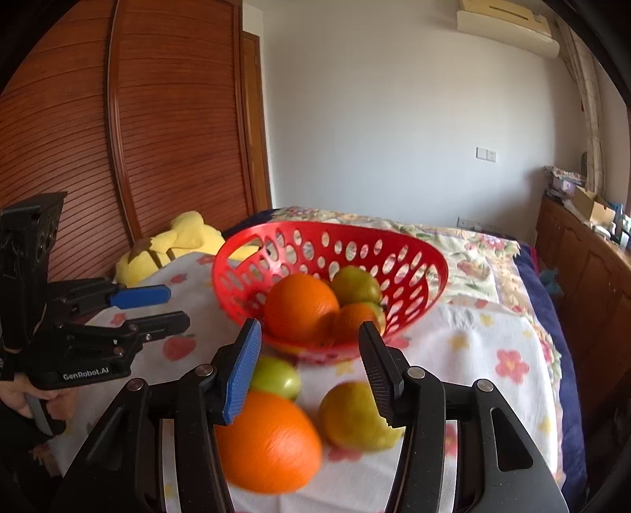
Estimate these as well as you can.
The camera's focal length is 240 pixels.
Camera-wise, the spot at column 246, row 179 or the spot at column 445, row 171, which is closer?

the spot at column 246, row 179

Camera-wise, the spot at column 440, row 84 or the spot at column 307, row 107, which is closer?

the spot at column 440, row 84

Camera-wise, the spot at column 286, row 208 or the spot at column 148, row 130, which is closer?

the spot at column 148, row 130

